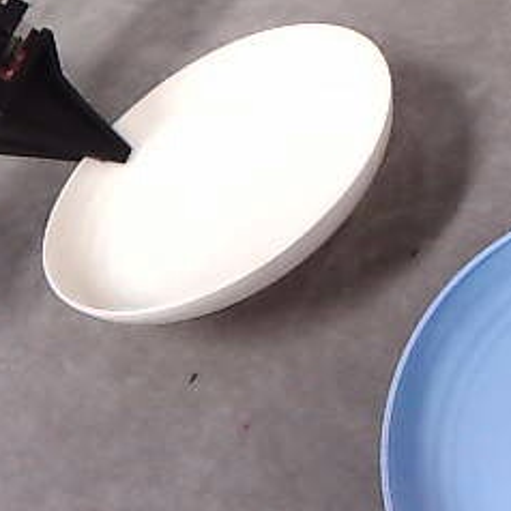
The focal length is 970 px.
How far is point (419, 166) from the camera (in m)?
0.48
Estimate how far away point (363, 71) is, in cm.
47.2
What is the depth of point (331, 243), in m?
0.47
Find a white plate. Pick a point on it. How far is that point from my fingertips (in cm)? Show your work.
Where the fingertips would meet: at (310, 379), depth ≈ 12.3 cm
White plate: at (258, 144), depth ≈ 51.4 cm
Ahead = object depth − fingertip depth = 51.4 − 12.3 = 39.1 cm
Right of the fingertips ≈ -2.4 cm
Down from the fingertips ≈ -3.1 cm
Straight-line distance = √(ahead² + right² + down²) = √(39.1² + (-2.4)² + (-3.1)²) = 39.3 cm
